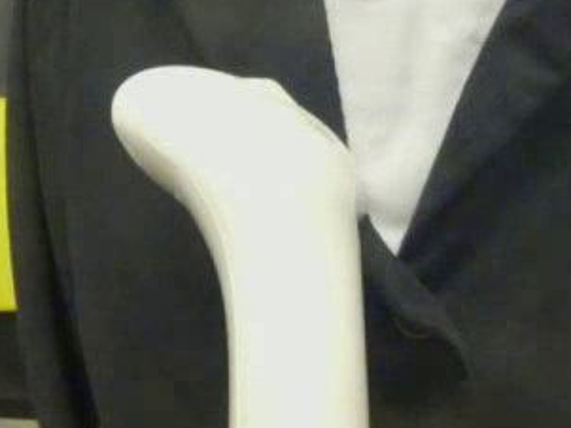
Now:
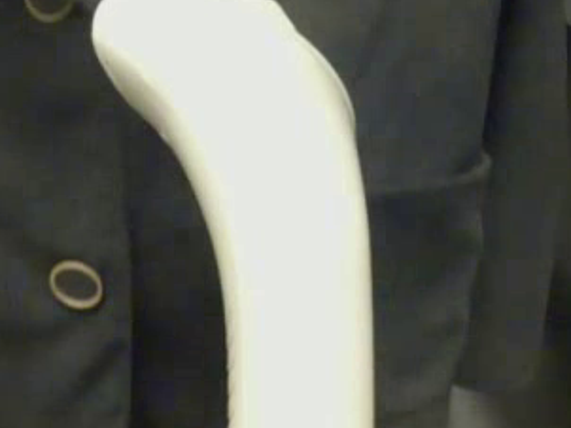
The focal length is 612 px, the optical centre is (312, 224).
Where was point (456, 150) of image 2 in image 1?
out of view
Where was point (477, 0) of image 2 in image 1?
out of view
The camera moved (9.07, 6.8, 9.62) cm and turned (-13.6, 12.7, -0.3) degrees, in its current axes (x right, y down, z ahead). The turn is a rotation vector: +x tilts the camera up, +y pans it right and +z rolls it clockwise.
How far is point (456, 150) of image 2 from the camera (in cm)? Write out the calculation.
Match in image 1: out of view, so can't triangulate
Estimated depth ~ 27.2 cm
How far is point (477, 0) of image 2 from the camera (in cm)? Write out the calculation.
Match in image 1: out of view, so can't triangulate
Estimated depth ~ 25.6 cm
